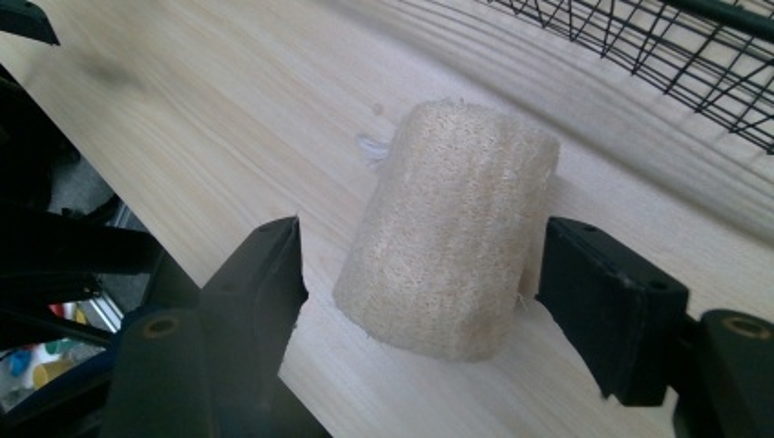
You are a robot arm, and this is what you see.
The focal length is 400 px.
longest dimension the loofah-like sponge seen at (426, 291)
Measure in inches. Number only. 3.1
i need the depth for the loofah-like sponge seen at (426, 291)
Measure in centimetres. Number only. 12.1
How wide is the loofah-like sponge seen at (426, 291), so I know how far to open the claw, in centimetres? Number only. 5.4
